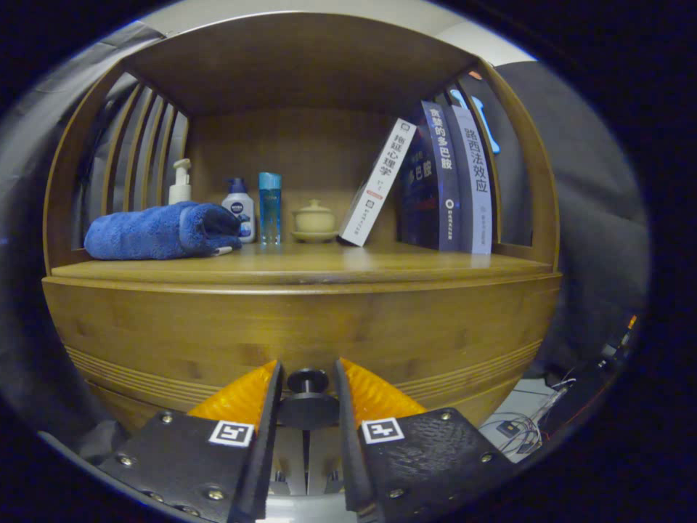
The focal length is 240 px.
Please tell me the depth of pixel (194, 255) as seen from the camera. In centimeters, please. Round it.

20 cm

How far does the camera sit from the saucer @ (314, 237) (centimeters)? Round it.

40 cm

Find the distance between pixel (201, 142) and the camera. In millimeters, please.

417 mm

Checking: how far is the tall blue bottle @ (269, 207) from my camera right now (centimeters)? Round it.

41 cm

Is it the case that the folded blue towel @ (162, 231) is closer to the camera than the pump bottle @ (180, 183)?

yes

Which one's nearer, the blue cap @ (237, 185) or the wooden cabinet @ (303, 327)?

the wooden cabinet

